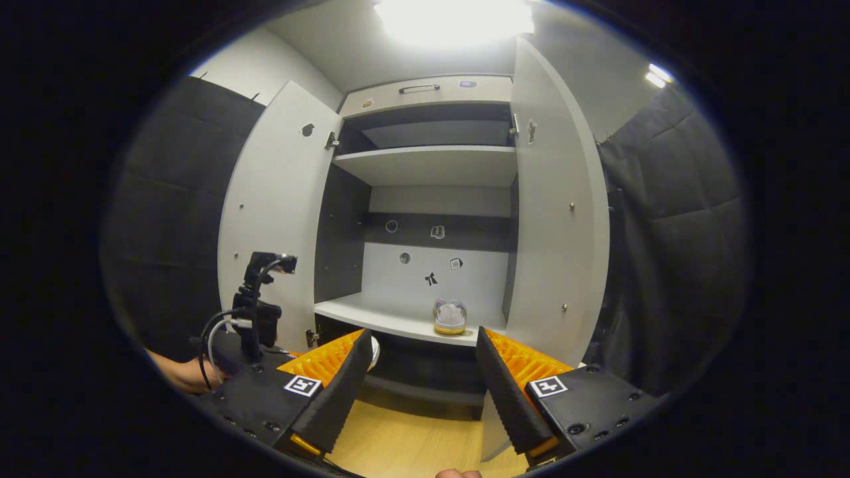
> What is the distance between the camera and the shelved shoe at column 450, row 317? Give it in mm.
399 mm
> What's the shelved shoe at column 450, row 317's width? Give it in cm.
6.7 cm
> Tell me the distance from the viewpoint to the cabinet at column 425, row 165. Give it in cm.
52.5 cm
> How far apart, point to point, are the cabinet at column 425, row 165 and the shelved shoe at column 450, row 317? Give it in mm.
424 mm
